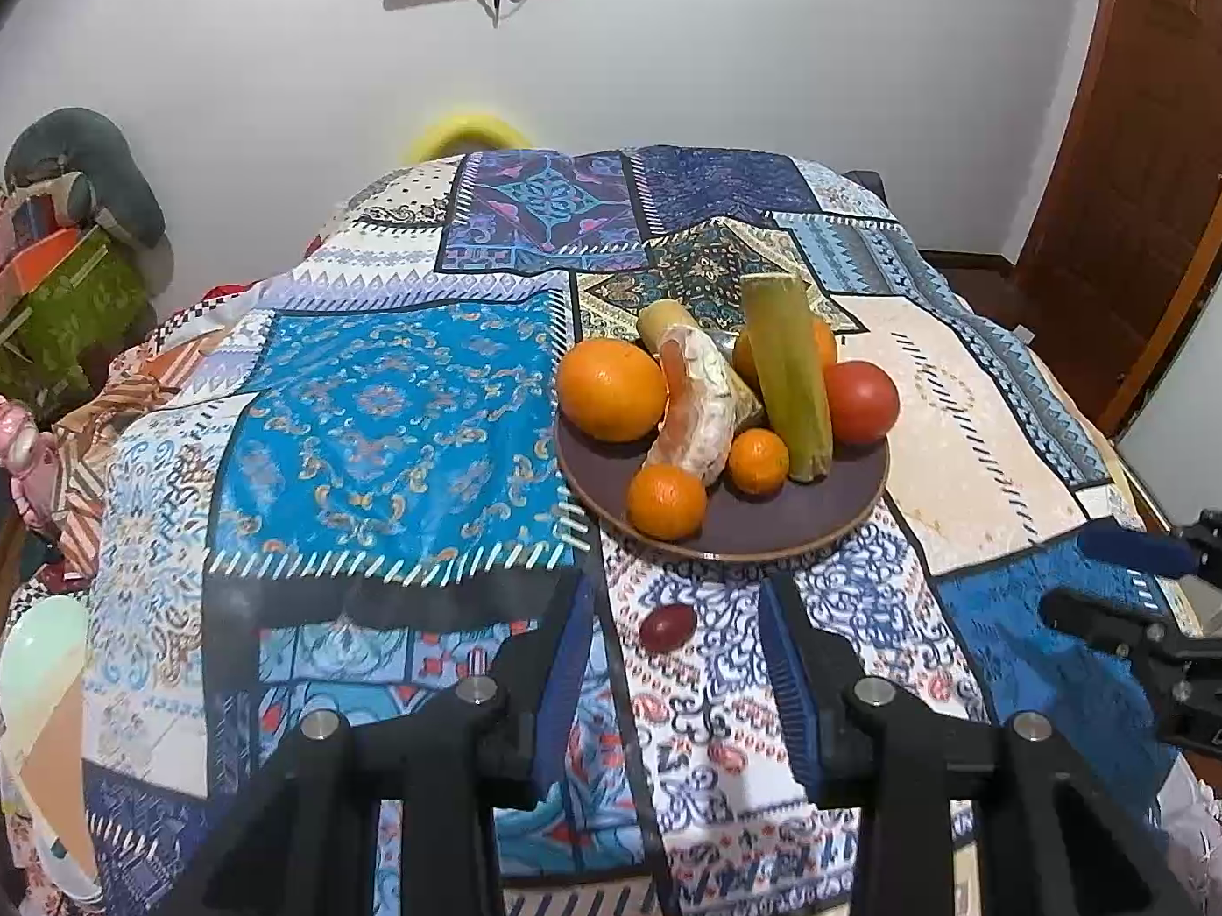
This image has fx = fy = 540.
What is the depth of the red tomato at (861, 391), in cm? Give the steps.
True size ~ 4.9 cm
Opposite edges: (857, 360), (870, 443)
Size in the image = sqrt((870 - 857)**2 + (443 - 360)**2) = 84 px
Distance from the camera = focal length * true size / size in the image = 540 * 4.9 / 84 = 31.5 cm
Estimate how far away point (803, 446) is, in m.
0.289
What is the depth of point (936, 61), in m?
1.225
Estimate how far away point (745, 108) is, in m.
1.244
